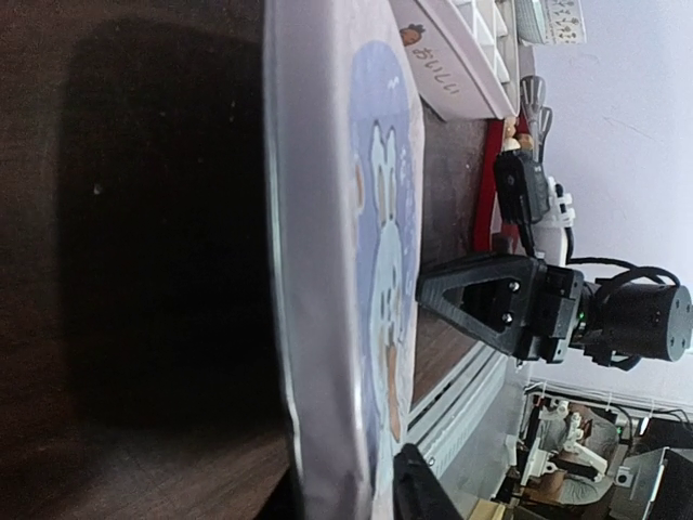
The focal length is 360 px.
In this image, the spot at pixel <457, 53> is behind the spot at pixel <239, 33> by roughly 5.7 cm.
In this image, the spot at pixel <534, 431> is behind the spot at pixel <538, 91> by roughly 66.7 cm.
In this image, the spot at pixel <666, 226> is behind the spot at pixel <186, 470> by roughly 46.0 cm.
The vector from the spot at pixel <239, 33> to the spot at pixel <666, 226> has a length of 83.6 cm.
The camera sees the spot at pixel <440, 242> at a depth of 27.3 cm.
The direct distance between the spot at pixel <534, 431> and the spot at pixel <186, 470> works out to 136.9 cm.
